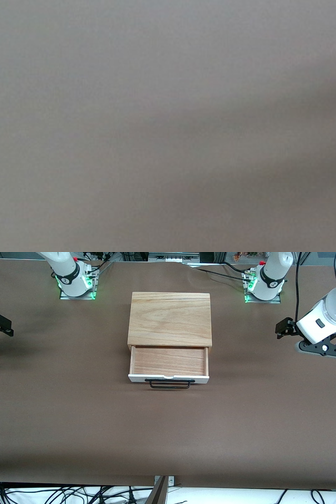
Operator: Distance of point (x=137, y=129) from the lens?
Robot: 22 inches.
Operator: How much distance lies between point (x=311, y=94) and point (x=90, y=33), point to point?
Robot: Close to 10 inches.
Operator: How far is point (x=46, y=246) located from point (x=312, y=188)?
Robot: About 13 inches apart.
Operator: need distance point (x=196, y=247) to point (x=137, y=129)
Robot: I'd say 6 inches.
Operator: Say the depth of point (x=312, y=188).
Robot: Around 22 inches.
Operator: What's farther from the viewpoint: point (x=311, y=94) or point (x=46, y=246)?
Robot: I'd go with point (x=46, y=246).
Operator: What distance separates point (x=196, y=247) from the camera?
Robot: Depth: 23 inches.
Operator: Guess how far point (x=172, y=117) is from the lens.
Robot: I'd say 22 inches.
